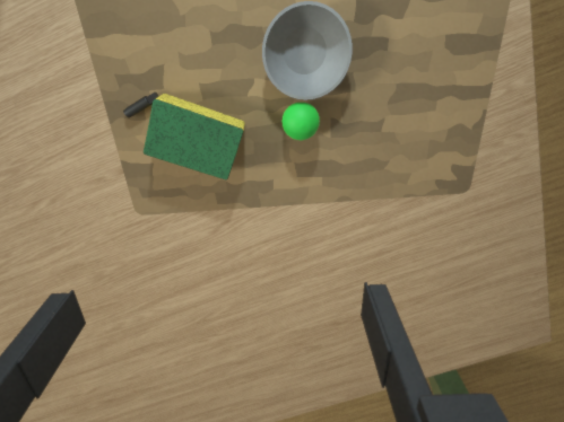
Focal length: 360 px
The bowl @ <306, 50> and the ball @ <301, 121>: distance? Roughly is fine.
79 millimeters.
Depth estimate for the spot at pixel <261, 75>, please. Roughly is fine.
404 millimeters.
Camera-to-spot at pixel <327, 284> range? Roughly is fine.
552 millimeters.
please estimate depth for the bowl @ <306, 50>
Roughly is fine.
390 millimeters.
